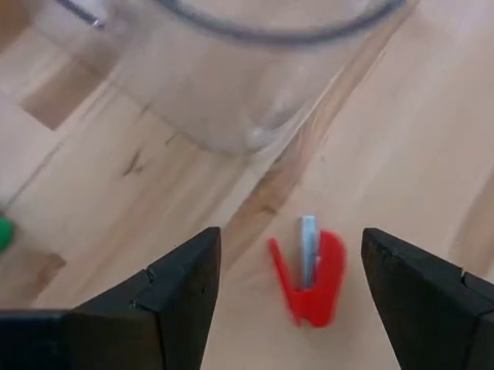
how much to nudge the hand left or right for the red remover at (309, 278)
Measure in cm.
1.2 right
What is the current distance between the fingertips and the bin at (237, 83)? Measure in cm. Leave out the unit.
10.7
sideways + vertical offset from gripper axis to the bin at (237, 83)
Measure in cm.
2.4 left, then 4.7 up
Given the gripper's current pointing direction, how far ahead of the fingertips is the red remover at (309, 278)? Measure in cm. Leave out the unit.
3.7
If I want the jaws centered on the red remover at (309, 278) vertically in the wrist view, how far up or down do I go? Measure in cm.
3.8 down
